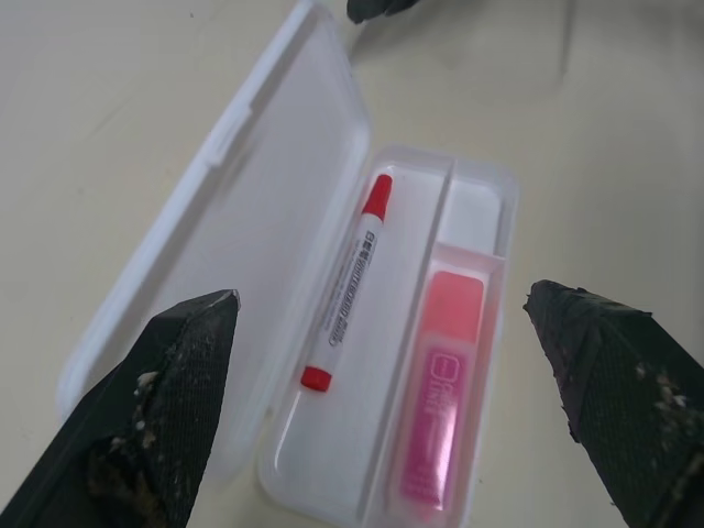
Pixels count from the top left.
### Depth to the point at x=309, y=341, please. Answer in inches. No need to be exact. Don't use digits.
eight inches

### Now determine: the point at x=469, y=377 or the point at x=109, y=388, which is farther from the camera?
the point at x=469, y=377

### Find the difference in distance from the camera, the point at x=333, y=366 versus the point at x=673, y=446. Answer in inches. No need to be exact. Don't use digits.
five inches

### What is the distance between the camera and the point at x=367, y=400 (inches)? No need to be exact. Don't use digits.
eight inches

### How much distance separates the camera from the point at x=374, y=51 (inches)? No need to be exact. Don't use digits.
twelve inches

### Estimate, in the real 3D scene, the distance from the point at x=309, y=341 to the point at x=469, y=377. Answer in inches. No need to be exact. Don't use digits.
three inches

